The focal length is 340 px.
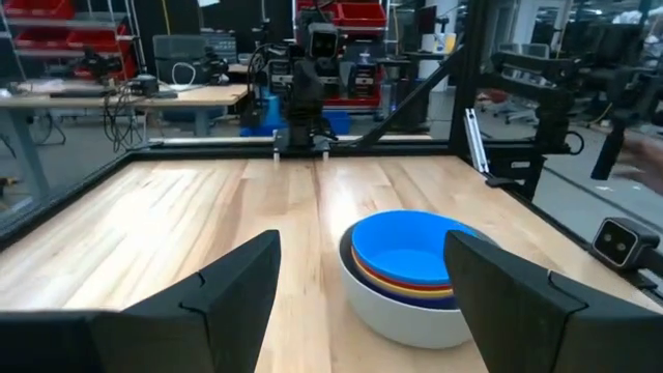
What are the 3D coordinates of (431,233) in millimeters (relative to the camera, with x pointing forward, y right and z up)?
(347, 100, -46)

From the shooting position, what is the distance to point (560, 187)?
2804mm

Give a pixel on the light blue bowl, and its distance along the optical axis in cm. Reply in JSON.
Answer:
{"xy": [408, 244], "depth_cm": 35.4}

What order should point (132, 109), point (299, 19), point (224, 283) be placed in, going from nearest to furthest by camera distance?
point (224, 283)
point (299, 19)
point (132, 109)

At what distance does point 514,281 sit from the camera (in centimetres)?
7.1

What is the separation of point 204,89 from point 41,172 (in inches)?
50.93

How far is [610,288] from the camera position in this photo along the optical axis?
0.359 meters

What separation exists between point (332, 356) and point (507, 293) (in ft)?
0.765

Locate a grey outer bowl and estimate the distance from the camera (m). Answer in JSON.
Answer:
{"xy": [399, 310], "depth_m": 0.255}

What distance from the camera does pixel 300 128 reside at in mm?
729

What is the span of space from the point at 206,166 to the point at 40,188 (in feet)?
8.099

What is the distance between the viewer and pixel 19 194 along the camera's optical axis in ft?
8.059

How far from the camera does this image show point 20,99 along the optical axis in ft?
6.009

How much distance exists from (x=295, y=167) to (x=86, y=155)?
3206mm

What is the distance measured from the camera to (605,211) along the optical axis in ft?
7.843

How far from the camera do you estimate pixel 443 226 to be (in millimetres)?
342

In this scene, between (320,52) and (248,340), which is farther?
(320,52)

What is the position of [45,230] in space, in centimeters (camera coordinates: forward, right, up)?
(44.0, -38.4, -5.4)

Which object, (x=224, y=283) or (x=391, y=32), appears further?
(x=391, y=32)
